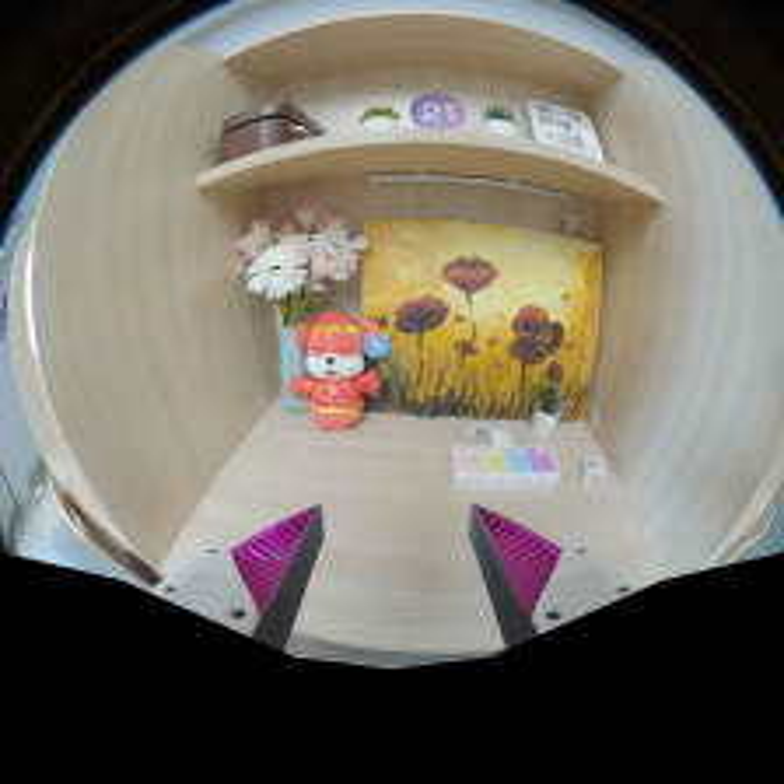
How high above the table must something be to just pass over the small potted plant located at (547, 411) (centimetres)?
It reaches 12.2cm.
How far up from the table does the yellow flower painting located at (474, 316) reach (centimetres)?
It stands 38.2cm high.
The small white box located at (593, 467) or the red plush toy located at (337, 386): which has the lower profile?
It's the small white box.
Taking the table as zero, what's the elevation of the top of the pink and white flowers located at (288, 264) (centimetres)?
It reaches 41.8cm.
